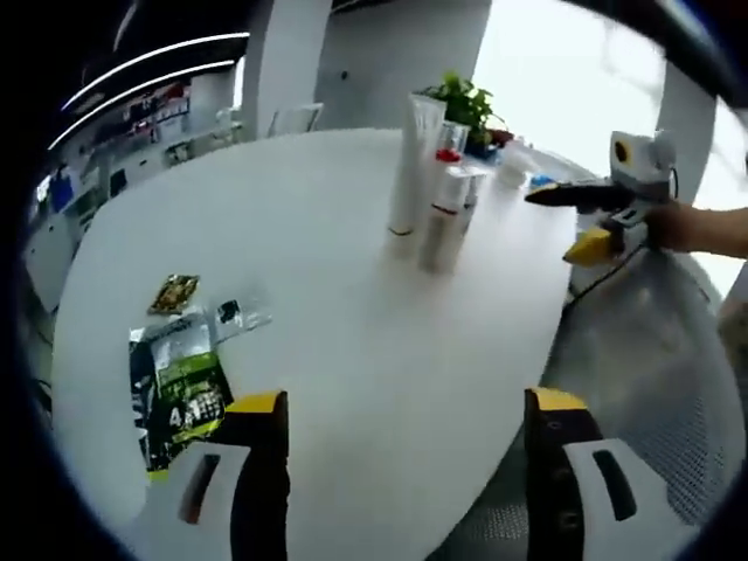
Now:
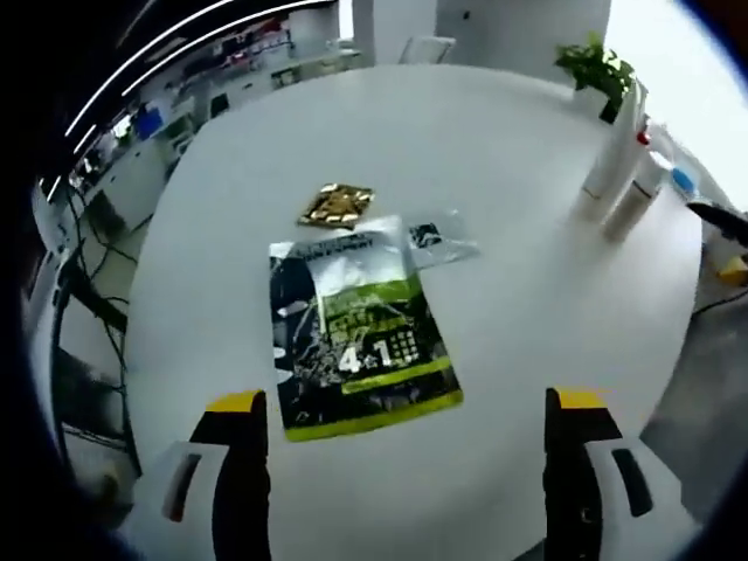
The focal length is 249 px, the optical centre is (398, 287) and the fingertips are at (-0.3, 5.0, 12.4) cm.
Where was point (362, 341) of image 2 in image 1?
[182, 403]
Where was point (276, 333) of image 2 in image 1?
[135, 401]
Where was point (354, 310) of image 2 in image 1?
[176, 379]
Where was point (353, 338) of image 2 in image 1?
[176, 400]
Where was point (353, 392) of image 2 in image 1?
[179, 441]
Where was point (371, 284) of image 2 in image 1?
[186, 358]
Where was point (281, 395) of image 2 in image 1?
[142, 447]
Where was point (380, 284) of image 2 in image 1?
[192, 357]
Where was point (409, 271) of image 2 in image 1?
[213, 344]
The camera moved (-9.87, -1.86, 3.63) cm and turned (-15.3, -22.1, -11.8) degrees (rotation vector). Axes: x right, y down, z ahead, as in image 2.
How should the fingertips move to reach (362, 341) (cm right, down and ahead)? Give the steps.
Match in image 1: (182, 403)
Lens distortion: too large to triangulate
Estimated depth: about 16.2 cm
Right of the camera = (x - centre x) * depth / focal length = (362 - 398) * 16.2 / 249 = -2.3 cm
Down from the camera = (y - centre y) * depth / focal length = (341 - 287) * 16.2 / 249 = 3.5 cm
From the fingertips = (right, down, depth) - fingertips = (-2.3, 3.5, 16.2) - (-0.3, 5.0, 12.4) = (-2.0, -1.5, 3.8) cm
Between the fingers? no
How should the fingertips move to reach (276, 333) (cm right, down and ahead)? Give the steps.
Match in image 1: (135, 401)
Lens distortion: too large to triangulate
Estimated depth: about 16.5 cm
Right of the camera: about -9.0 cm
Down from the camera: about 3.4 cm
From the fingertips = (right, down, depth) - fingertips = (-9.0, 3.4, 16.5) - (-0.3, 5.0, 12.4) = (-8.7, -1.6, 4.1) cm
Between the fingers? no
